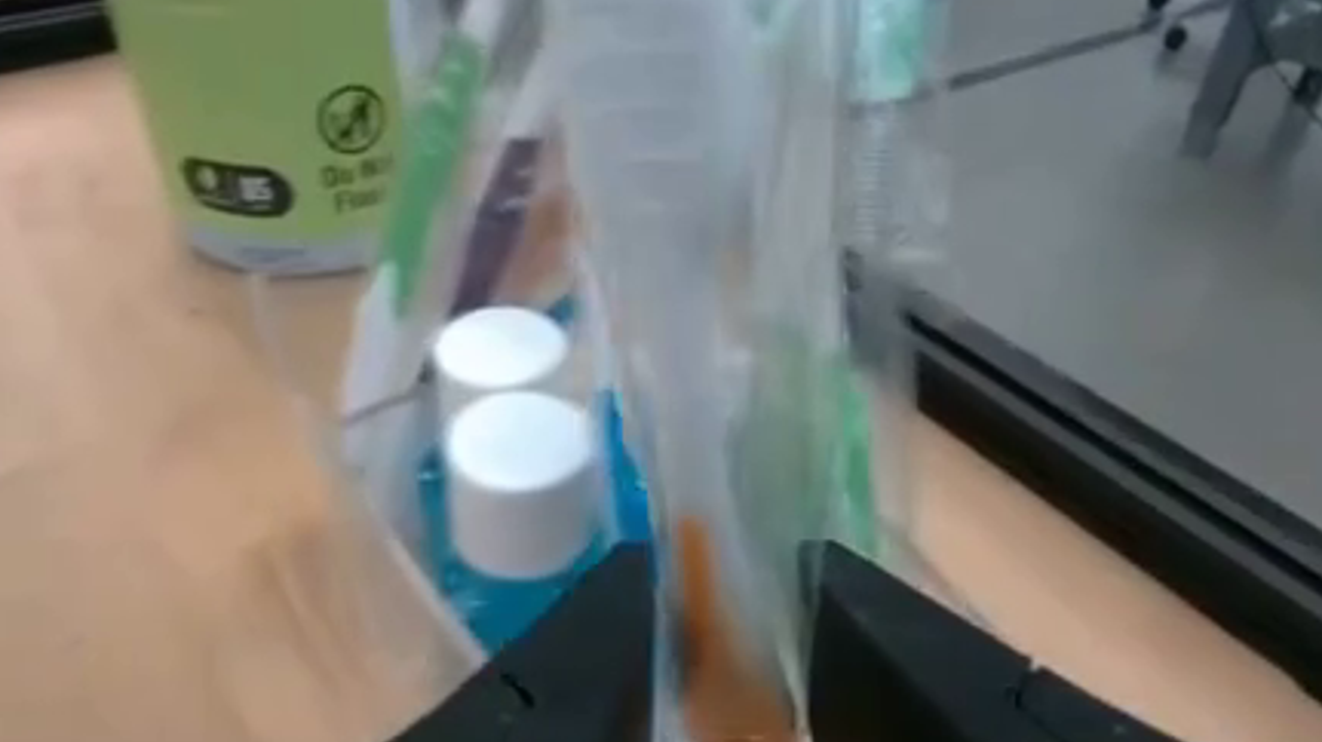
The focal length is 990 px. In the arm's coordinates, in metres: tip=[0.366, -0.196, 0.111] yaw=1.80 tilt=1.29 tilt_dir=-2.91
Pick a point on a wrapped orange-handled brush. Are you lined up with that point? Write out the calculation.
Wrapped orange-handled brush: pixel (722, 666)
Where the gripper would land if lowered straight down: (720, 609)
Error right in the image: about 0.000 m
Error up in the image: about -0.003 m
Image right, in the arm's axes = (cos(yaw), sin(yaw)) = (cos(1.80), sin(1.80)) = (-0.227, 0.974)
Image up, in the arm's axes = (-sin(yaw), cos(yaw)) = (-0.974, -0.227)
Move = error right * image right + error up * image up = 0.000 * (-0.227, 0.974) + (-0.003) * (-0.974, -0.227) = (0.003, 0.001) m
Goal = tip + move = (0.366, -0.196) + (0.003, 0.001) = (0.369, -0.195) m
Length of the move = sqrt(0.003^2 + 0.001^2) = 0.003 m
Lined up (within 0.02 m)? 0.003 < 0.02, so yes
